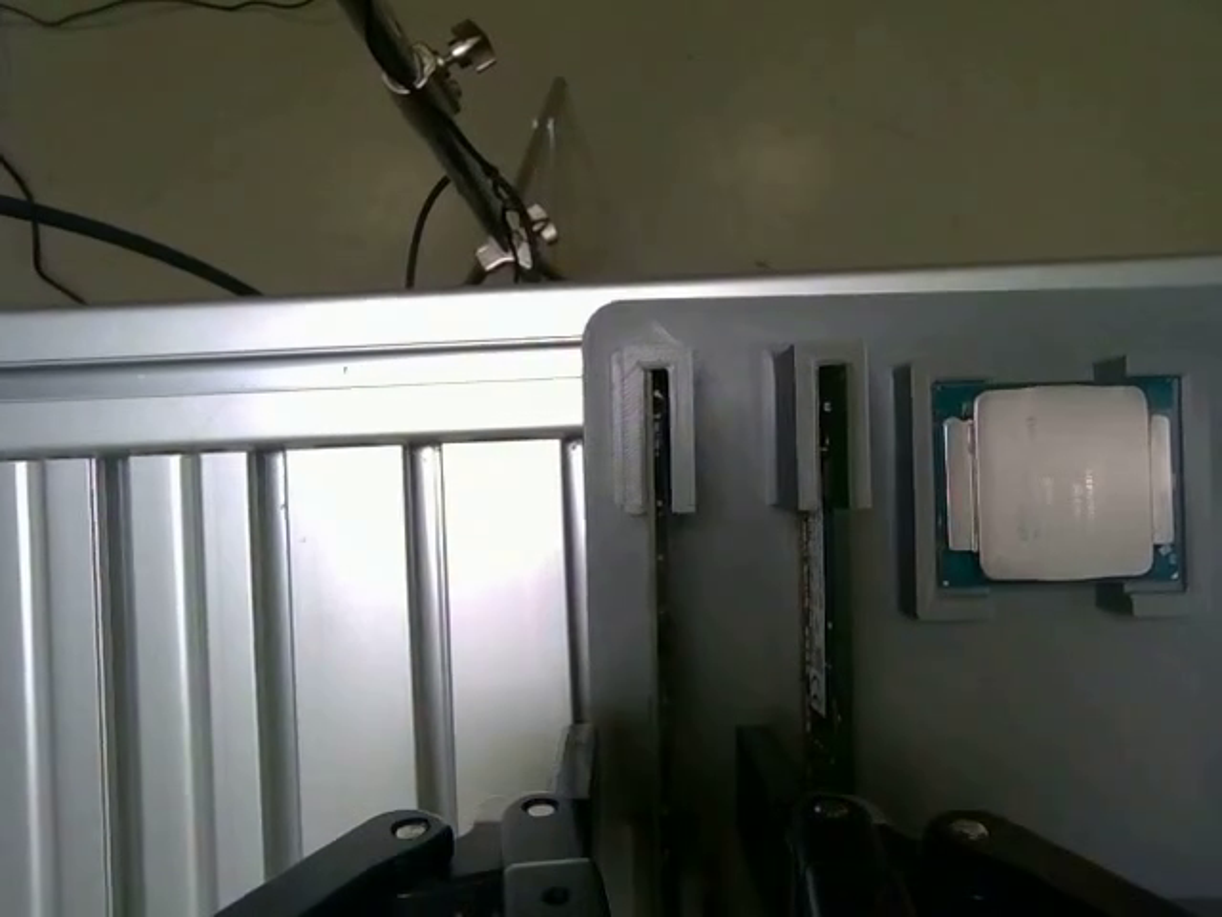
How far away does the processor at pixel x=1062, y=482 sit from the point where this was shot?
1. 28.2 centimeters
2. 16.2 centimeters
2

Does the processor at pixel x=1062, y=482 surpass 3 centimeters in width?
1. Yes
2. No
1

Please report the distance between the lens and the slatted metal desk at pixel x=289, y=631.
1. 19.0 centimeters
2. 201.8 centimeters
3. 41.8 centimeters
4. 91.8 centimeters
1

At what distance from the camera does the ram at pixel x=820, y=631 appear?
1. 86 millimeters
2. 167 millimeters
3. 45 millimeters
2

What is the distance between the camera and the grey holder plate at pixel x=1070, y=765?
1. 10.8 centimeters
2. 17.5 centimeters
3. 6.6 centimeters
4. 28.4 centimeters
2

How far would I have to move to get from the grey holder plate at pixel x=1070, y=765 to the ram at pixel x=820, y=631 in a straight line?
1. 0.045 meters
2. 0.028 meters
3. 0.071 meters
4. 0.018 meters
3

